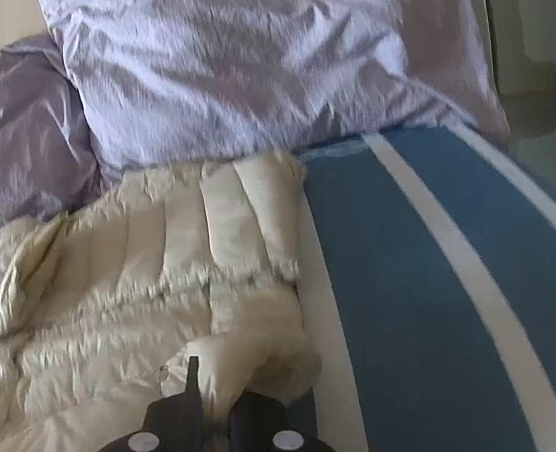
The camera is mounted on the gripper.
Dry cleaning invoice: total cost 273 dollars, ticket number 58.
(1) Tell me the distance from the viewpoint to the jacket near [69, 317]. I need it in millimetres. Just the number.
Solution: 297
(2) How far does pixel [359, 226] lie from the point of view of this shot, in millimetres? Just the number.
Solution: 361
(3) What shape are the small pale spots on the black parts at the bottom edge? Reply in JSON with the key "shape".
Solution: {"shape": "oval"}
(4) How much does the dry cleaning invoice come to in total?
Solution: The total cost is 273 dollars.
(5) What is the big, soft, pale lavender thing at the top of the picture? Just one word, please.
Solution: Pillow
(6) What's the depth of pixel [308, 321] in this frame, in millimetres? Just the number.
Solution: 279
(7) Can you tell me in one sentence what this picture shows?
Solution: A cream quilted item that looks like a puffer jacket lies on blue fabric with white stripes, in front of lavender pillows, with a black gripper at the bottom edge.
